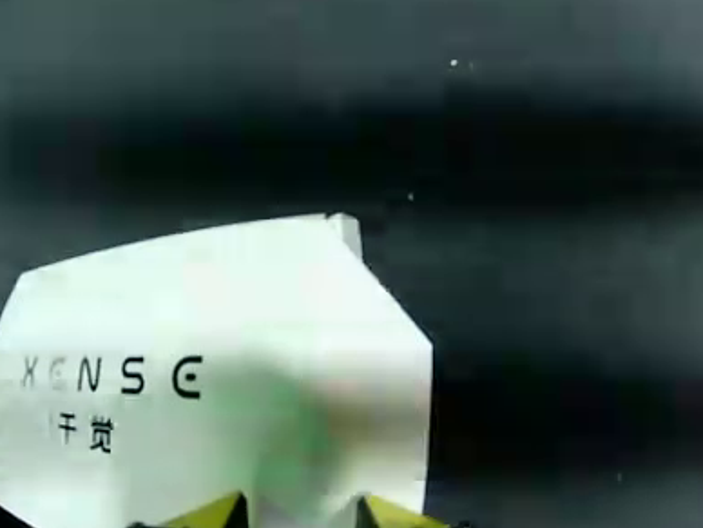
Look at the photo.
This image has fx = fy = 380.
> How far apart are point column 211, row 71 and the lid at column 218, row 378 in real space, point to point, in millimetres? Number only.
159
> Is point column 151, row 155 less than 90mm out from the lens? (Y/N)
N.
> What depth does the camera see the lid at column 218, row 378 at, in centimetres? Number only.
11.6
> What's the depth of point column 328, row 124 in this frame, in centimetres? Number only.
16.8
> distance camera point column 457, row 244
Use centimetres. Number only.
16.1
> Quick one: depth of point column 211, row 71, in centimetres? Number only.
17.6
